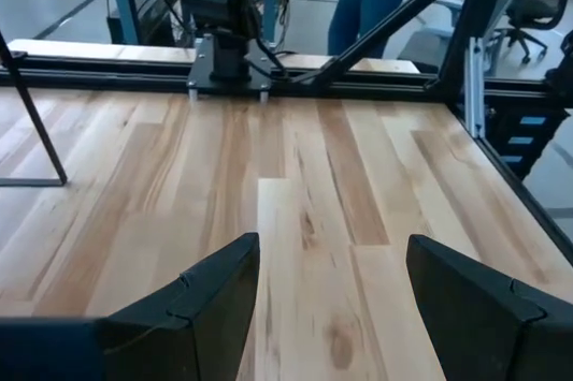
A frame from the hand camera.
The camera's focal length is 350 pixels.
(1) Could you work out how far sideways the hand must move to line up with the shelf leg at pixel x=27, y=102 in centimetres?
Solution: 25.8 to the left
(2) Tell me the distance from the camera to the shelf leg at pixel x=27, y=102. Use centimetres. Number only.
Solution: 30.3
(3) To center the gripper's aim on the shelf leg at pixel x=27, y=102, which vertical direction in the camera picture?
Solution: up
